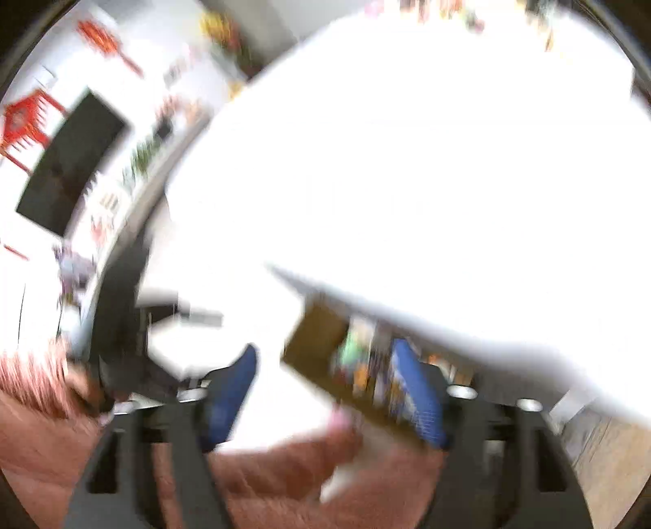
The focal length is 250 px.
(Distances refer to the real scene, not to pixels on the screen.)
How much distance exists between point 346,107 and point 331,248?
178 mm

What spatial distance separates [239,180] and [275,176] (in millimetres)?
53

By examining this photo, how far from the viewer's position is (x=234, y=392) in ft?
0.277

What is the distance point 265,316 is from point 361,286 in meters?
1.010

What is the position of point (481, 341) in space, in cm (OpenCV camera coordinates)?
(8.0, 3.1, 11.0)

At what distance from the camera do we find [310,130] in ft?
0.749

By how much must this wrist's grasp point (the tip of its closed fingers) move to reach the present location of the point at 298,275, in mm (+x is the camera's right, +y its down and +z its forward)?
(-21, -41, 41)

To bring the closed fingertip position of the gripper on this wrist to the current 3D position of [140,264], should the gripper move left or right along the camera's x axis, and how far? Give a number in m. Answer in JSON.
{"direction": "left", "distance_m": 0.122}

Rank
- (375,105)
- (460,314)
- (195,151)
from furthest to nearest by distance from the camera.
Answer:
1. (195,151)
2. (375,105)
3. (460,314)

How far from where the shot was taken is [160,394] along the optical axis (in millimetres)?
138

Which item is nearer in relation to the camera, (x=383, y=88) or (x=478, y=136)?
(x=478, y=136)

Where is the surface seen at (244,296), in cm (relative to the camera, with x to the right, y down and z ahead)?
(-40.9, 7.3, 118.6)

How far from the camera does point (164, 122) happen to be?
1636 millimetres

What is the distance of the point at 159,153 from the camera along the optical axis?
1745mm

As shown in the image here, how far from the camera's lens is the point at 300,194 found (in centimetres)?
19.6

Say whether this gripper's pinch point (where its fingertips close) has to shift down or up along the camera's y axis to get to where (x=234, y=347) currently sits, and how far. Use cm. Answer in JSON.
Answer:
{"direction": "down", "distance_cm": 27.6}

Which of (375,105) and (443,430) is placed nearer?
(443,430)

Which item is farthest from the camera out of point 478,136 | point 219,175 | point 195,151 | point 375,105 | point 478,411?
point 195,151

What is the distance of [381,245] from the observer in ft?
0.498

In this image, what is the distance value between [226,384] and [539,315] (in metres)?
0.156

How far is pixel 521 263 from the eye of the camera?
112 millimetres

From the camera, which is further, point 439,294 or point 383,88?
point 383,88

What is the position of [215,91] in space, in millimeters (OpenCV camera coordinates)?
(-1190, -2016, 1865)

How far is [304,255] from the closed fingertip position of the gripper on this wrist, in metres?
0.072

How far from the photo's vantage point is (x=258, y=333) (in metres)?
1.084

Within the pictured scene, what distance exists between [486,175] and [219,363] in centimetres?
126.0

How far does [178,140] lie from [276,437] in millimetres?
2589
